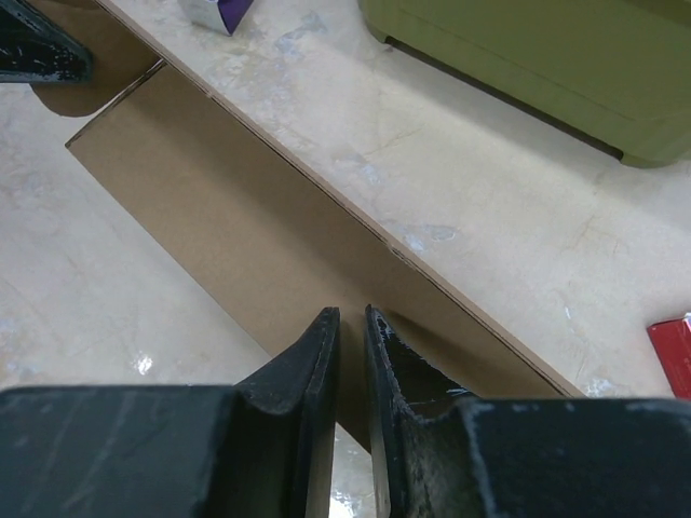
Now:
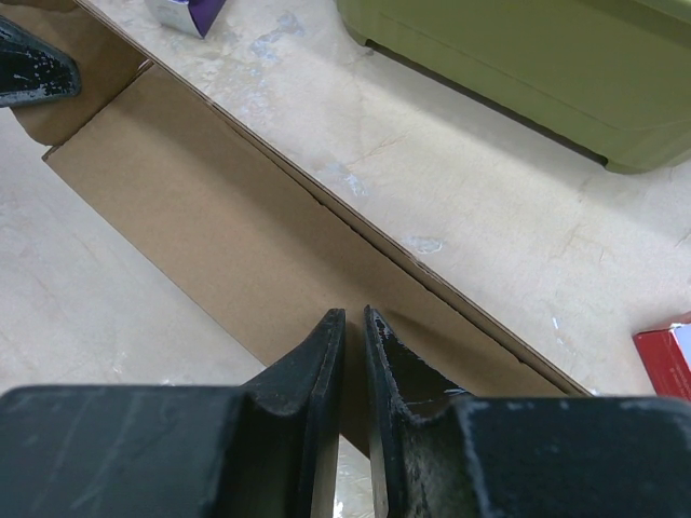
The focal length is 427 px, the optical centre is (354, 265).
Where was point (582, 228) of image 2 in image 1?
[596, 220]
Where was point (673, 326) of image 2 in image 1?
[687, 315]
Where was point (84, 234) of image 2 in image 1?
[113, 216]
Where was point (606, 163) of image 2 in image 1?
[621, 156]
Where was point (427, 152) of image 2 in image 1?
[442, 144]
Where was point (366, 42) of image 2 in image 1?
[386, 39]
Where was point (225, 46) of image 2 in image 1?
[251, 43]
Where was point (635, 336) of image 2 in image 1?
[649, 327]
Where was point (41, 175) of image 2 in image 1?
[75, 160]
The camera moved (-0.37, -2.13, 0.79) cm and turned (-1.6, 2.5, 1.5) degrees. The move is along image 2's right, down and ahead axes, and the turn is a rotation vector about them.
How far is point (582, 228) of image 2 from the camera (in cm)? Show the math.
Same point in image 1: (596, 220)
Lens distortion: small
With the camera's turn undone = (596, 220) rotated by (1.6, -2.5, -1.5) degrees = (571, 203)
Parallax in y = 203 - 228 = -25 px
Pixels from centre = 203 - 265 = -62 px
Depth = (focal length * move down - pixels from centre * move ahead) / parallax = (427 * (-2.13) - (-62) * 0.79) / (-25) = (-909.51 - (-48.98)) / (-25) = -860.53 / (-25) = 34.4 cm
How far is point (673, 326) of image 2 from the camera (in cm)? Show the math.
Same point in image 1: (687, 315)
Lens distortion: small
With the camera's turn undone = (687, 315) rotated by (1.6, -2.5, -1.5) degrees = (658, 293)
Parallax in y = 293 - 326 = -33 px
Pixels from centre = 293 - 265 = 28 px
Depth = (focal length * move down - pixels from centre * move ahead) / parallax = (427 * (-2.13) - 28 * 0.79) / (-33) = (-909.51 - 22.12) / (-33) = -931.63 / (-33) = 28.2 cm
